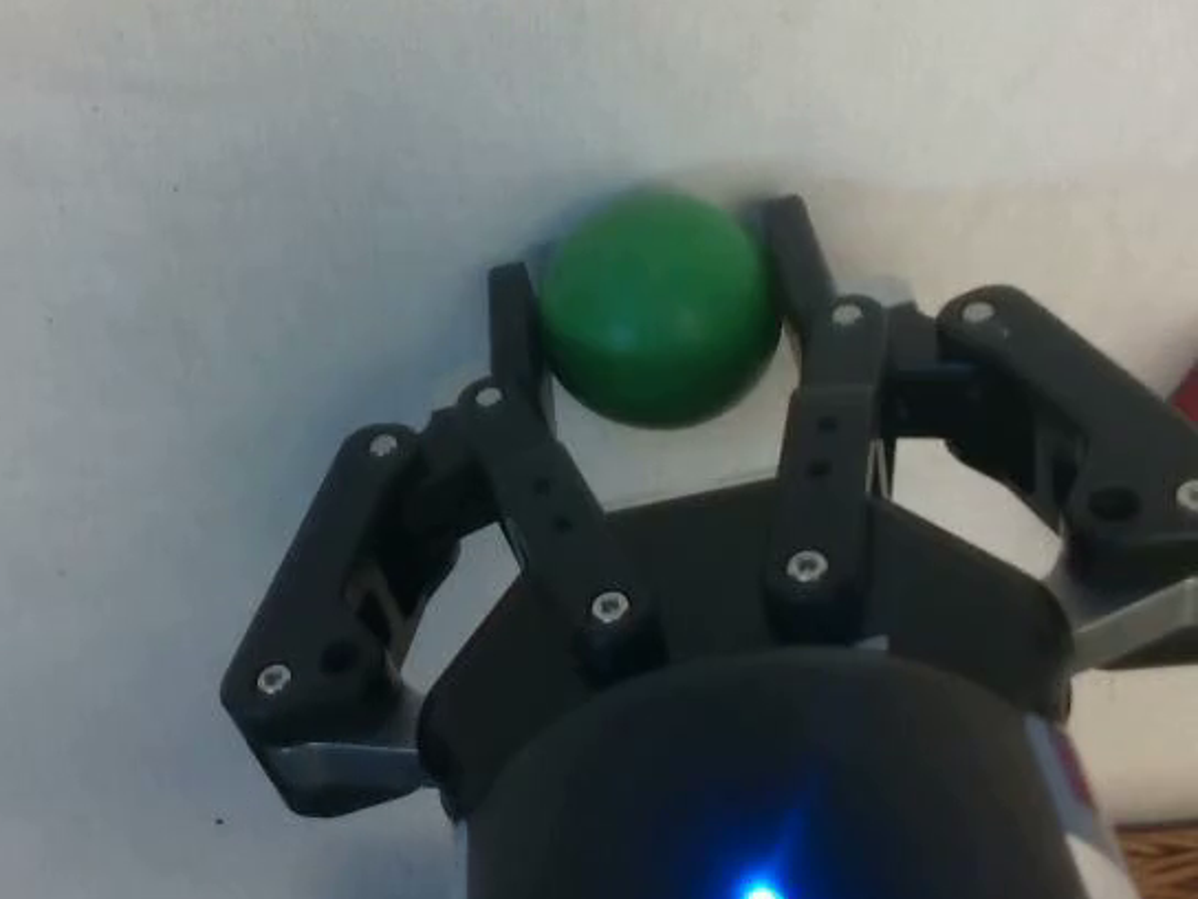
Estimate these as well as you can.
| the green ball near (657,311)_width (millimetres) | 40 |
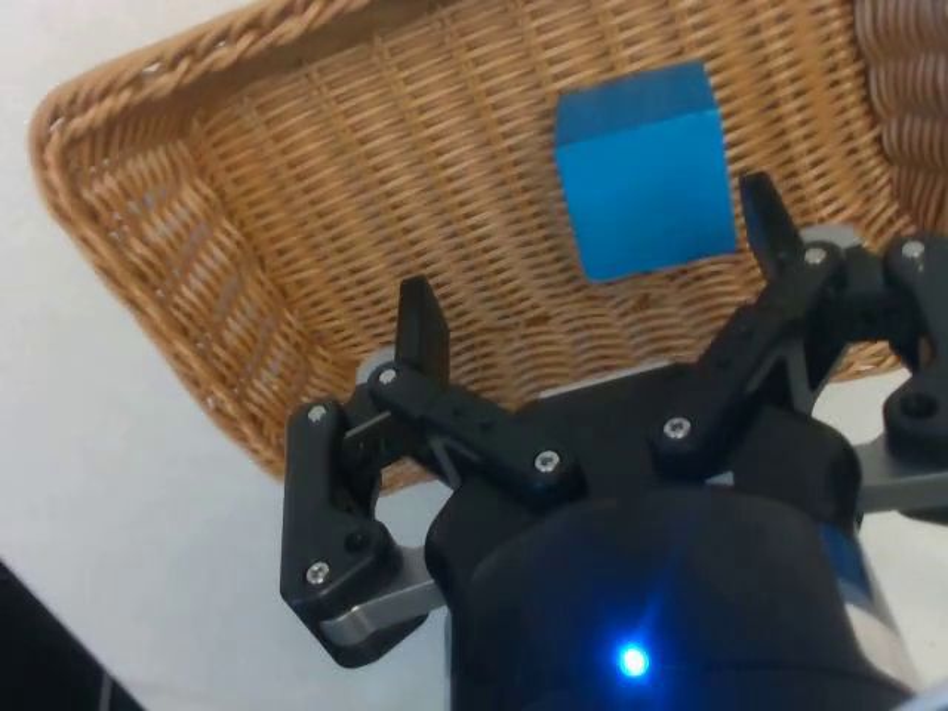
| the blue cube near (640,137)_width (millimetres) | 49 |
